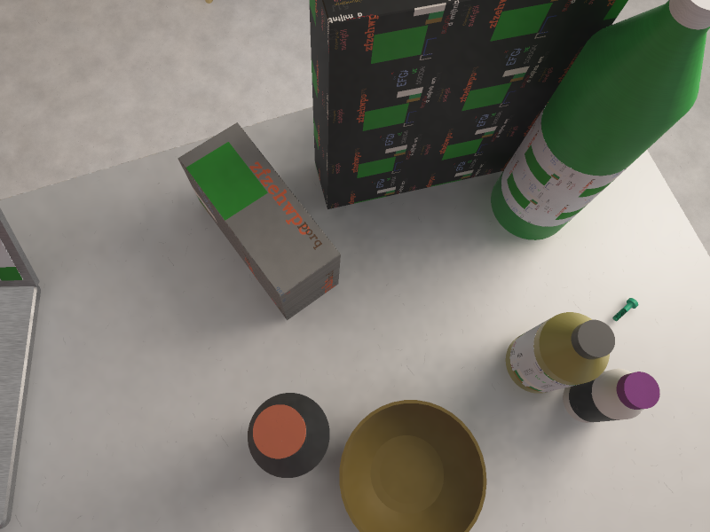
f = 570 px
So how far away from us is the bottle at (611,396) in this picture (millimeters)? The bottle at (611,396) sits about 484mm away.
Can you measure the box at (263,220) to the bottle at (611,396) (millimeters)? roughly 338mm
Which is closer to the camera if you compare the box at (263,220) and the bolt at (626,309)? That would be the box.
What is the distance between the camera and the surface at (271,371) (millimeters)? The camera is 563mm from the surface at (271,371).
